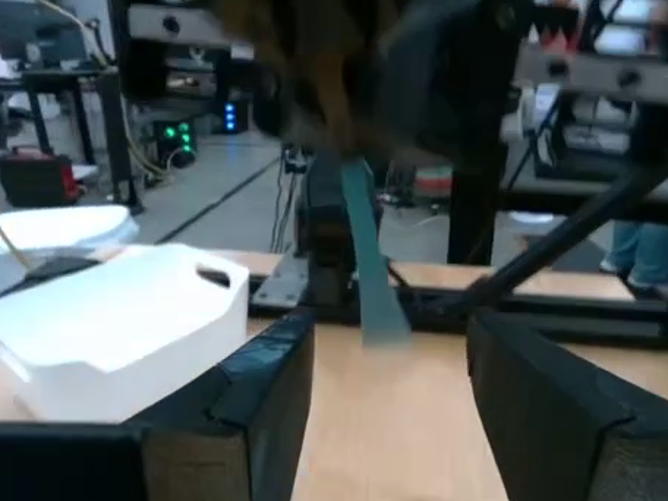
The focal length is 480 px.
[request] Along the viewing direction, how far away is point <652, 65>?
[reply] 5.4 inches
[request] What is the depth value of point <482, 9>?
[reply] 5.1 inches
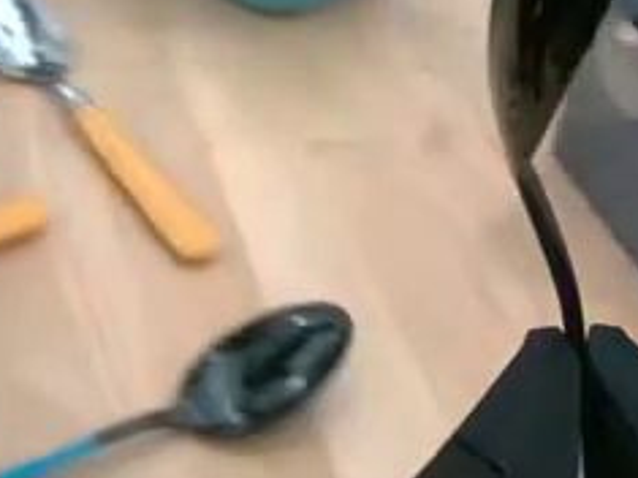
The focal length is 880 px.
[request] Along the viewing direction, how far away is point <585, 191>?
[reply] 16.9 inches
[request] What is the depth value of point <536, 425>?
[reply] 3.0 inches
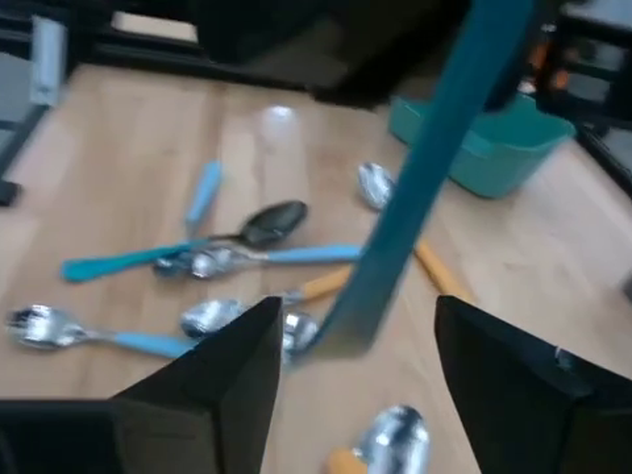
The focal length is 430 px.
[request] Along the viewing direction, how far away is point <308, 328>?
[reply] 12.3 inches
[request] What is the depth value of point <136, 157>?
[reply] 16.9 inches
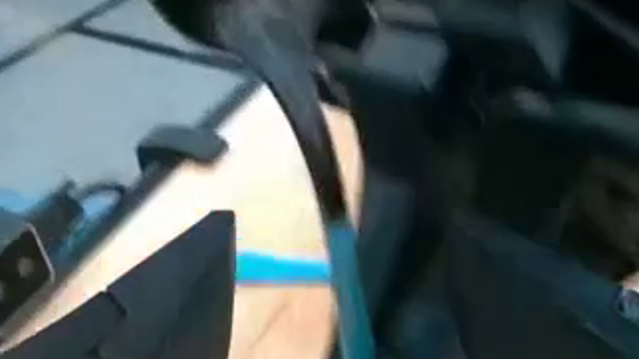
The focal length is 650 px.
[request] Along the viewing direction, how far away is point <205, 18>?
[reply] 3.4 inches
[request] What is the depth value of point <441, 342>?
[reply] 5.1 inches
